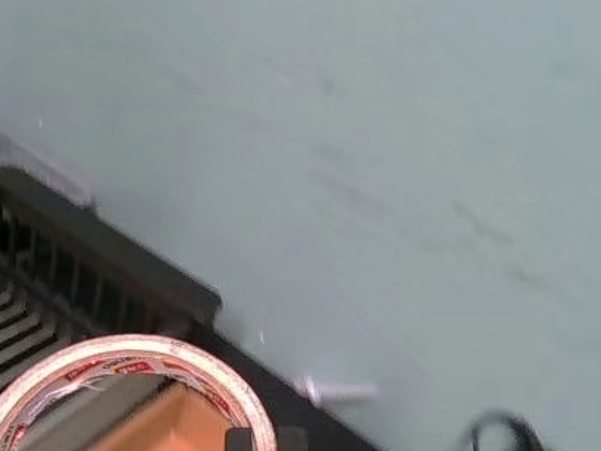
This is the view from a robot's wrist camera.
Compute the depth difference, the spot at pixel [398, 247] minus the spot at pixel [547, 74]. Report lengths in mm.
67
Say the depth of the spot at pixel [215, 419]. Report lengths in mm.
352
Who is nearer to the camera, the spot at pixel [435, 179] or the spot at pixel [312, 387]?
spot at pixel [435, 179]
I want to know how far the spot at pixel [567, 429] is from the camera. Report lengths in mm.
356
